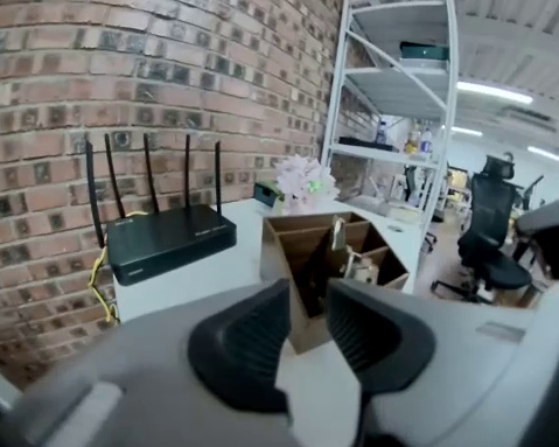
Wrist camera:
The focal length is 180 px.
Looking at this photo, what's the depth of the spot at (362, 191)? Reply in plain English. Along the camera's viewing axis, the spot at (362, 191) is 162.2 cm out.
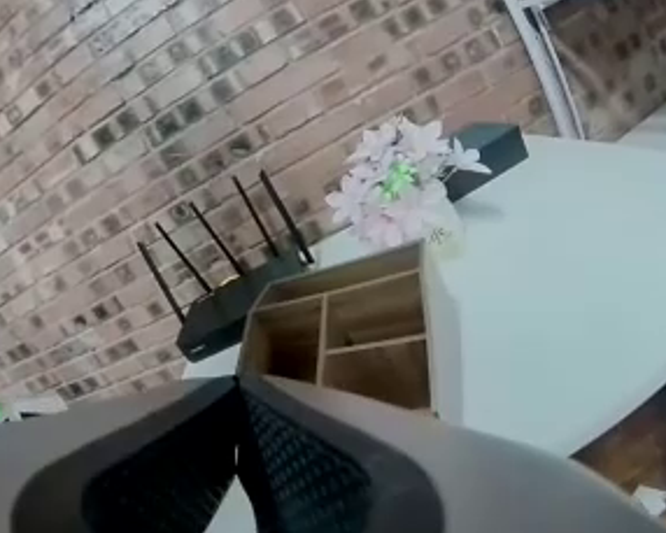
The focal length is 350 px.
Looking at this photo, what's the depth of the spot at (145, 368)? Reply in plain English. Along the camera's viewing axis, the spot at (145, 368) is 86.9 cm out.
